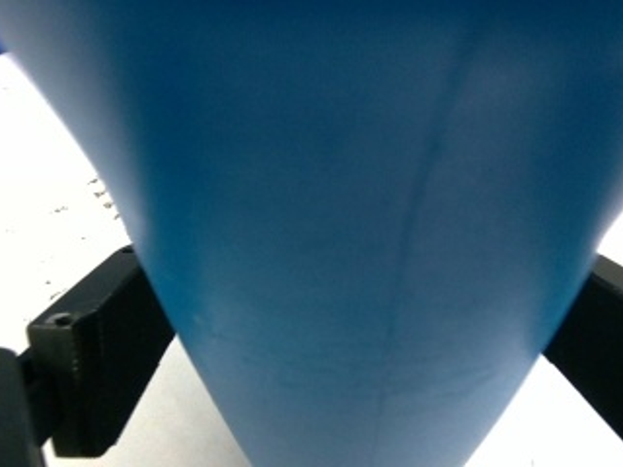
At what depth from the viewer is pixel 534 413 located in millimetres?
145

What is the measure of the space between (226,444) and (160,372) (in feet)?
0.13

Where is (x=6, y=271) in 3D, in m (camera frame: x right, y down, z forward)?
(-0.142, 0.018, 0.195)

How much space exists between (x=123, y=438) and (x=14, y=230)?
0.422ft

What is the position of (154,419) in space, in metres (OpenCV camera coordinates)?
(-0.056, 0.067, 0.151)

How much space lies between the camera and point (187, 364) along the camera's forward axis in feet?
0.54

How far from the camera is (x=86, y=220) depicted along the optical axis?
213 mm

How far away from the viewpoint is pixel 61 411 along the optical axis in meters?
0.07

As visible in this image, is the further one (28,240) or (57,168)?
(57,168)

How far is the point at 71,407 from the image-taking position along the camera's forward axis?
0.07 m

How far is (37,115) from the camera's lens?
0.895 feet

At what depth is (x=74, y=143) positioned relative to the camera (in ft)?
0.83

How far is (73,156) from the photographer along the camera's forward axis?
0.25 meters

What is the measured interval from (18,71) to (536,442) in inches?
15.29

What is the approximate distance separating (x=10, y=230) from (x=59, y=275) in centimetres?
4.6

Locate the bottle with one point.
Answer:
(365,242)
